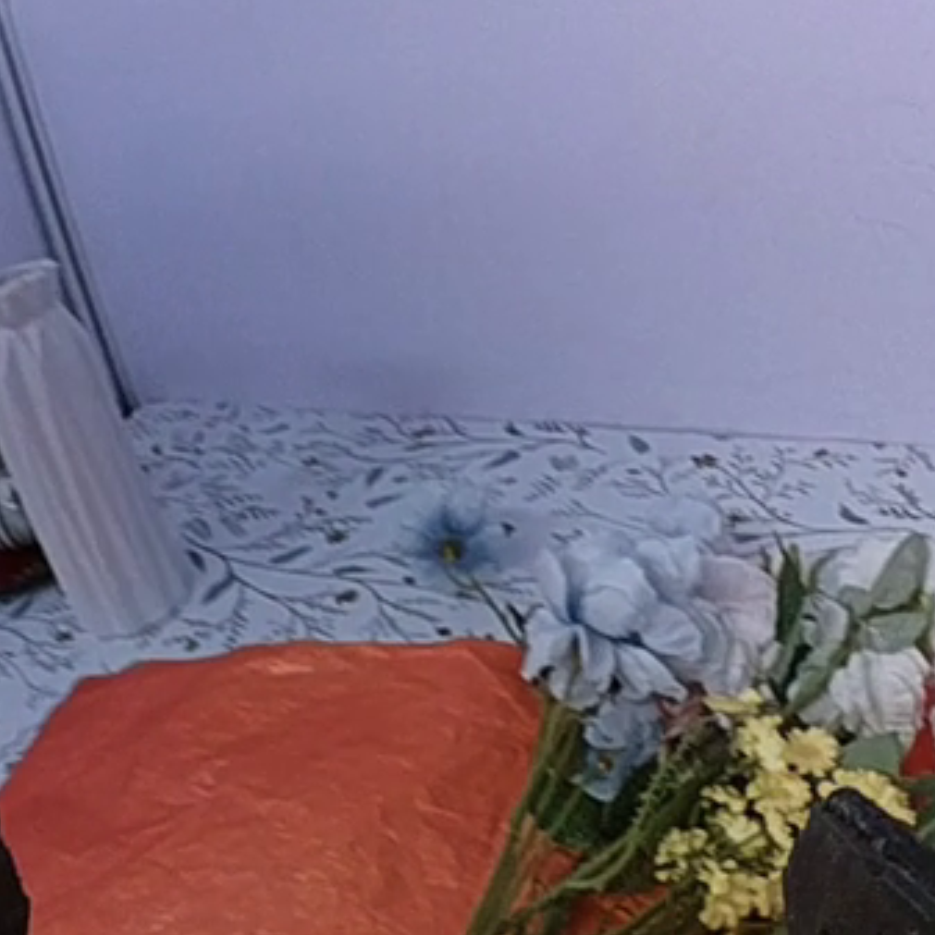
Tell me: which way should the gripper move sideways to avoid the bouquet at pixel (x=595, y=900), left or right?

left

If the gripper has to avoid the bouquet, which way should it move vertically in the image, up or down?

up

